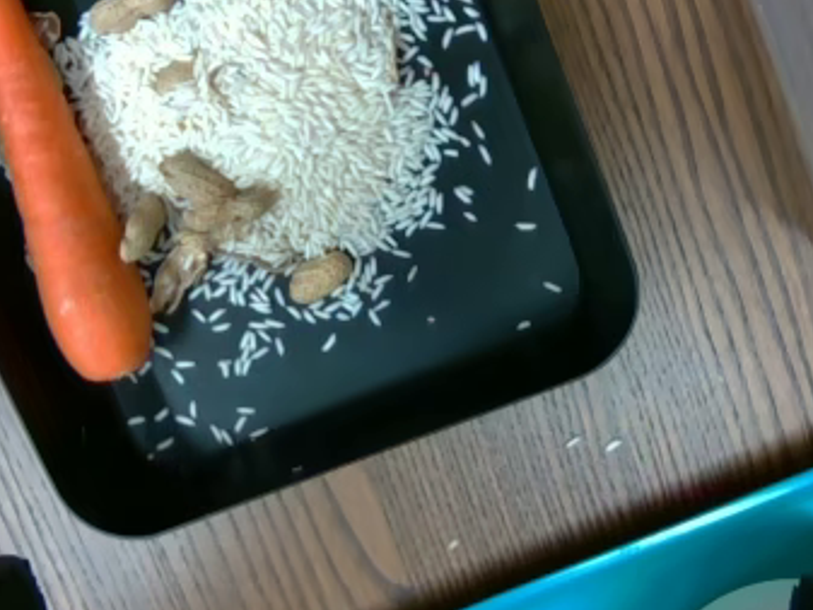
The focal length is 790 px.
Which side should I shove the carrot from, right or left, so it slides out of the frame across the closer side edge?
right
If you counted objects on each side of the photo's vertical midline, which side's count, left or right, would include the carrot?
left
